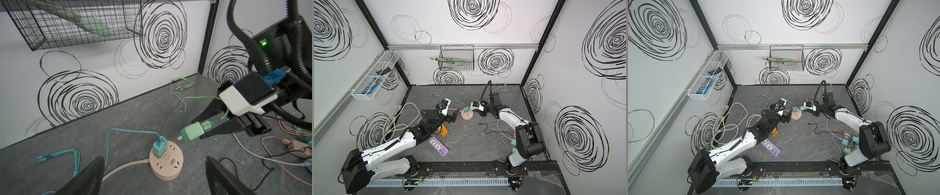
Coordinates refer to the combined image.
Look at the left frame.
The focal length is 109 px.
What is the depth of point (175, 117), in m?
0.479
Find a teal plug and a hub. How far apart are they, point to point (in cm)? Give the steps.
Teal plug: pixel (159, 146), depth ~ 30.0 cm
Hub: pixel (166, 162), depth ~ 31.2 cm
Difference in the image plane ~ 5.1 cm
Depth difference = 31.2 - 30.0 = 1.2 cm
Distance = sqrt(difference in the image plane**2 + depth difference**2) = sqrt(5.1**2 + 1.2**2) = 5.2 cm
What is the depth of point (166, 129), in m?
0.433
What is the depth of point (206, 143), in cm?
38.3
